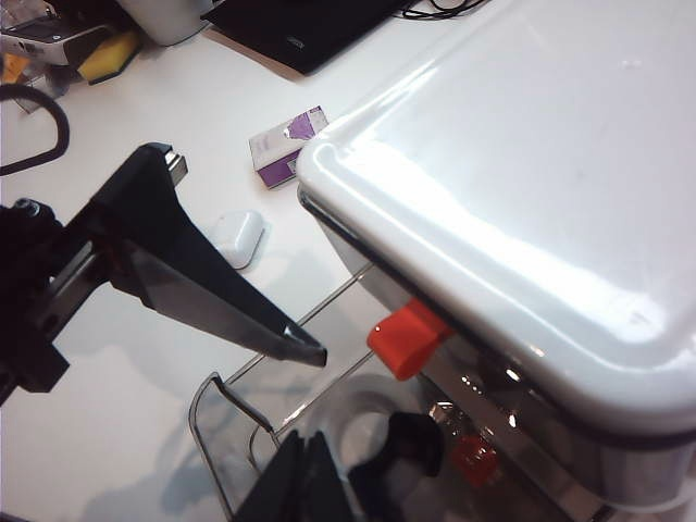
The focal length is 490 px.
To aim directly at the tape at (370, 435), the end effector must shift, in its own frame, down.
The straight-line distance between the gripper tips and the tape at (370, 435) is 0.159 meters.
